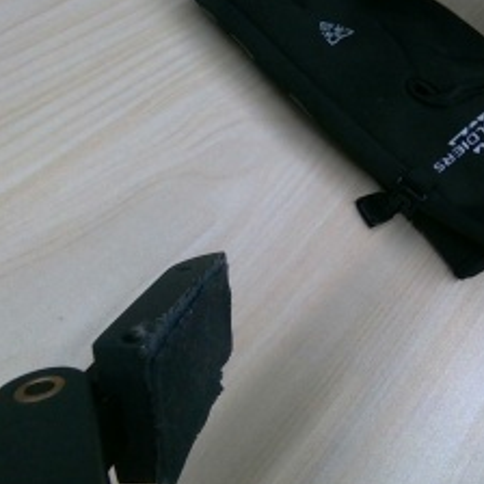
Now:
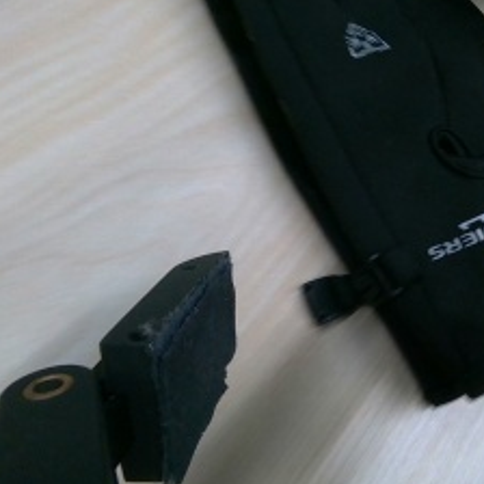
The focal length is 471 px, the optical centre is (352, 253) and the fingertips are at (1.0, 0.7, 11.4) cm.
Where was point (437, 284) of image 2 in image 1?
[447, 187]
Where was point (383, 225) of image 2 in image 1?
[395, 159]
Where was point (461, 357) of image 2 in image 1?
[481, 223]
